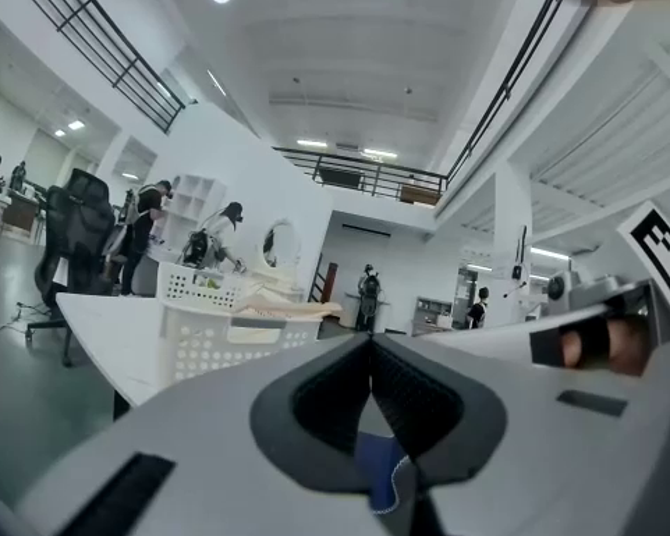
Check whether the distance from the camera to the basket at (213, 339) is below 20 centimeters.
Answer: No
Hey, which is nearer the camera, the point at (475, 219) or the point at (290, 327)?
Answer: The point at (290, 327)
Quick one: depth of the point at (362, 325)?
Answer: 467 centimeters
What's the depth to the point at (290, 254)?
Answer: 257 centimeters
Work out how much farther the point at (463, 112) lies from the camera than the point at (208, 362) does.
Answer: 289 centimeters
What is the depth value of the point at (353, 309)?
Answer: 488 centimeters
